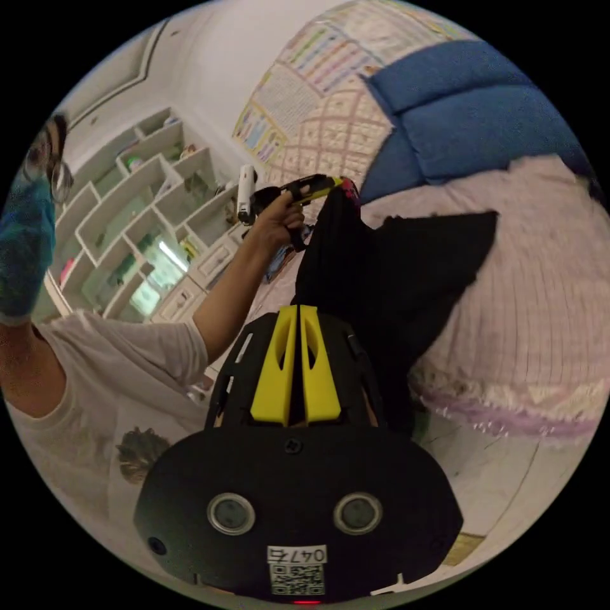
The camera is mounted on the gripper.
Range to the spot at <360, 410>?
Answer: 6.0 centimetres
What distance is the spot at <242, 377> from the camera at?
Answer: 7.1 centimetres
How much extra depth does the spot at <208, 233> have over the spot at <260, 326>?
Answer: 224.9 centimetres
Which lies at the greater depth: the spot at <209, 228> or the spot at <178, 203>?
Answer: the spot at <209, 228>
